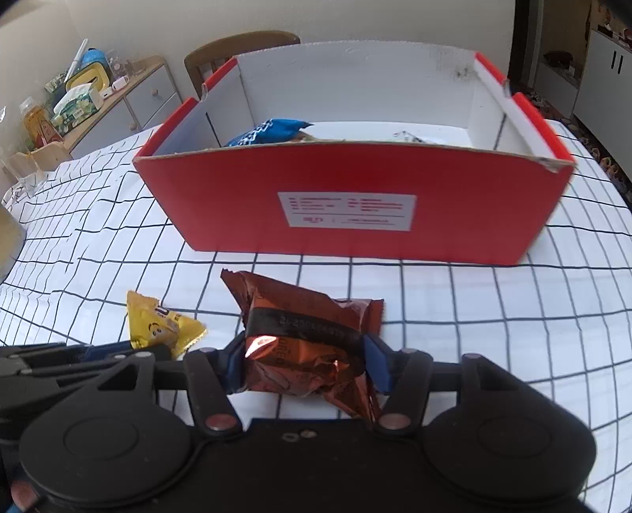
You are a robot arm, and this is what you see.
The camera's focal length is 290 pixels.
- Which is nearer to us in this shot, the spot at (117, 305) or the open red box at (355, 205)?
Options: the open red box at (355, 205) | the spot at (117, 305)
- the open red box at (355, 205)
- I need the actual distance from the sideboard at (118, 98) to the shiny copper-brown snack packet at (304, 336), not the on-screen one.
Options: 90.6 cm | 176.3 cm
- 90.6 cm
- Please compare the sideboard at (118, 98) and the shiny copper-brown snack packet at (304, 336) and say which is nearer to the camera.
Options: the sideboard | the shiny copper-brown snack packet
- the shiny copper-brown snack packet
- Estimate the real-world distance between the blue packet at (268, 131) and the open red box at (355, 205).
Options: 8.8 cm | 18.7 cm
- 8.8 cm
